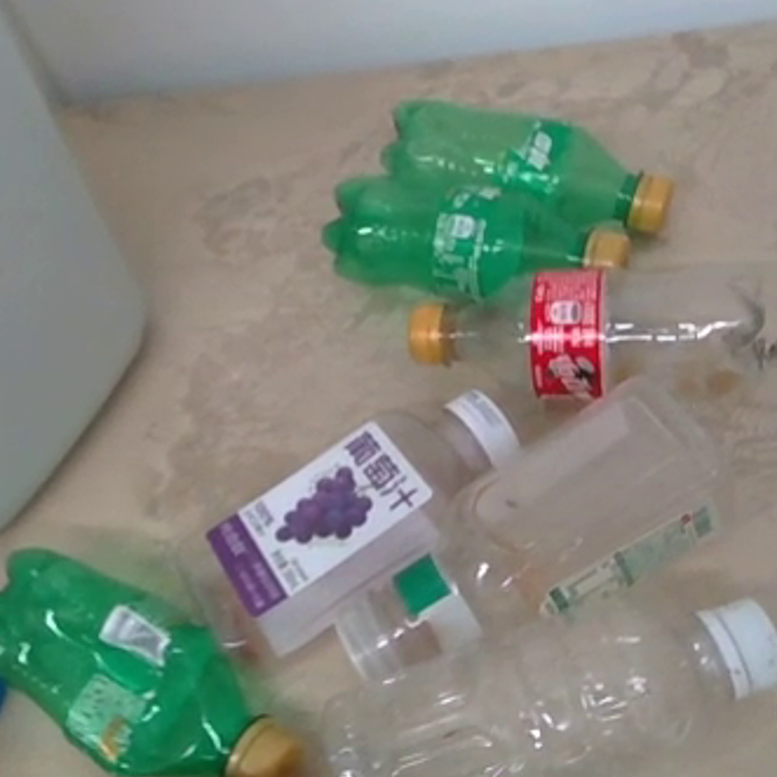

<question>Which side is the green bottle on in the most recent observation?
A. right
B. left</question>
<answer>A. right</answer>
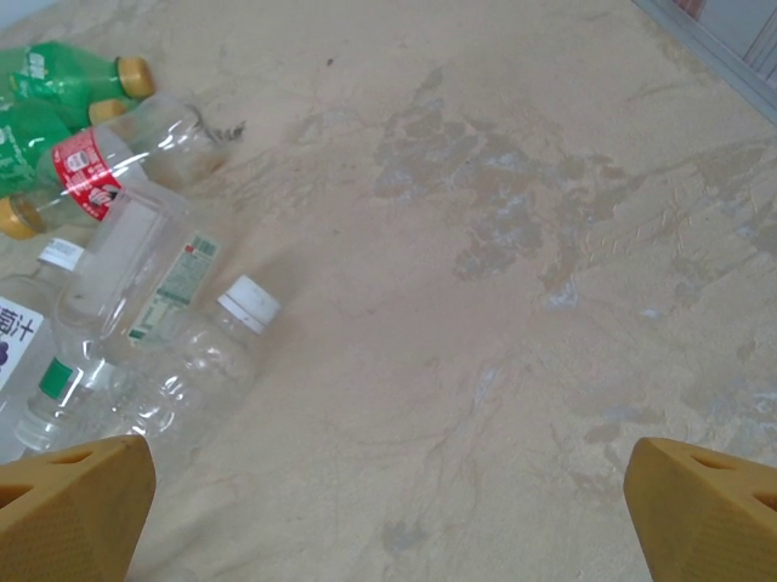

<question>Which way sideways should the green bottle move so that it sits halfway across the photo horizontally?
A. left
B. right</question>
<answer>B. right</answer>
